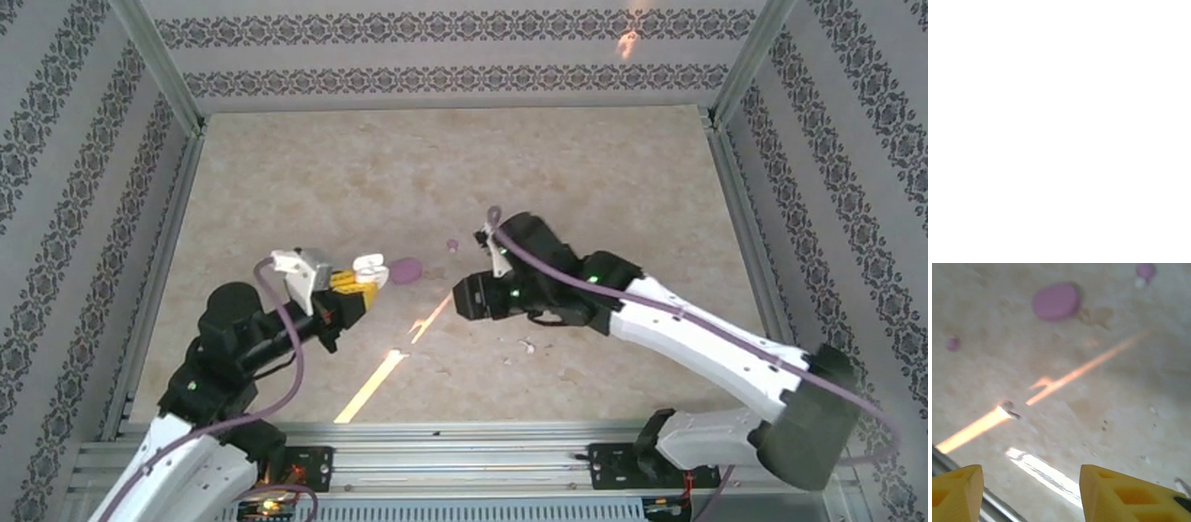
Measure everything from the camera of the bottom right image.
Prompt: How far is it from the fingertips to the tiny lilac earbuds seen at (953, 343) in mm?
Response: Measured at the fingertips, my distance to the tiny lilac earbuds seen at (953, 343) is 316 millimeters.

